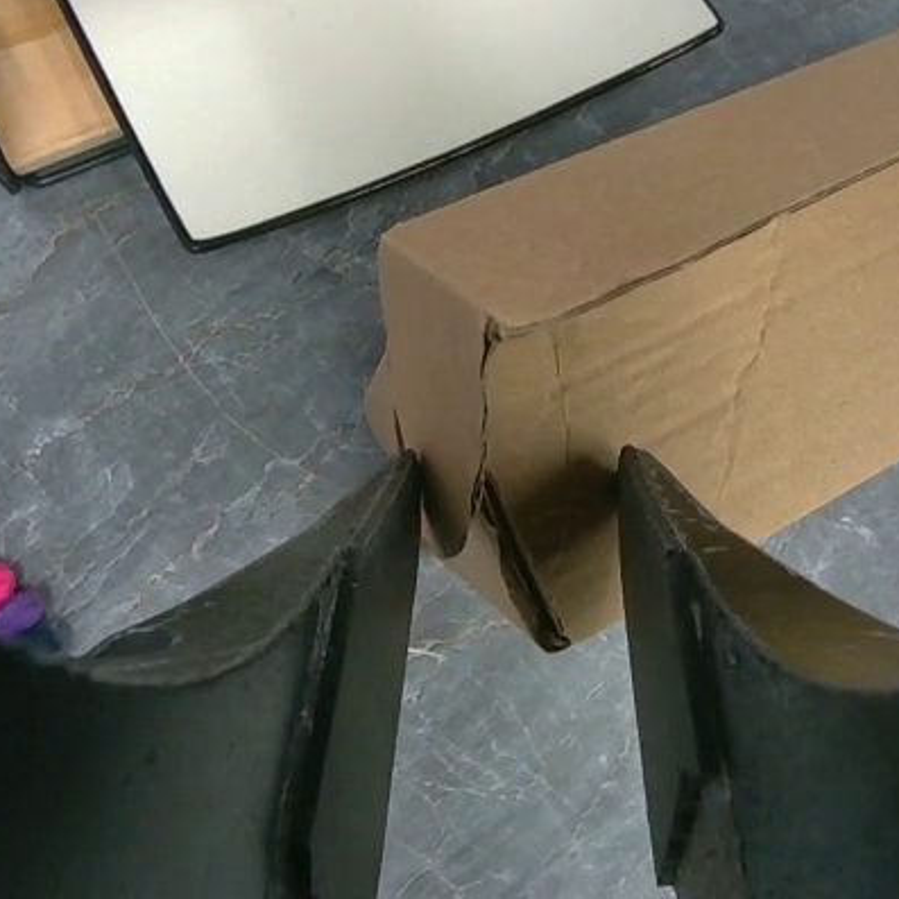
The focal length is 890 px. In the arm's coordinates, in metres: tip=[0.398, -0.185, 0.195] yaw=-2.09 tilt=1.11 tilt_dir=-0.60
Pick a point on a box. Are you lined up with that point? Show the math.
Box: at (771, 288)
Spot straight below the gripper: (519, 469)
Error right in the image: about 0.043 m
Error up in the image: about 0.032 m
Image right, in the arm's axes = (cos(yaw), sin(yaw)) = (cos(-2.09), sin(-2.09)) = (-0.496, -0.868)
Image up, in the arm's axes = (-sin(yaw), cos(yaw)) = (0.868, -0.496)
Move = error right * image right + error up * image up = 0.043 * (-0.496, -0.868) + 0.032 * (0.868, -0.496) = (0.006, -0.053) m
Goal = tip + move = (0.398, -0.185) + (0.006, -0.053) = (0.404, -0.238) m
Length of the move = sqrt(0.006^2 + (-0.053)^2) = 0.053 m
Lined up (within 0.02 m)? 0.053 >= 0.02, so no
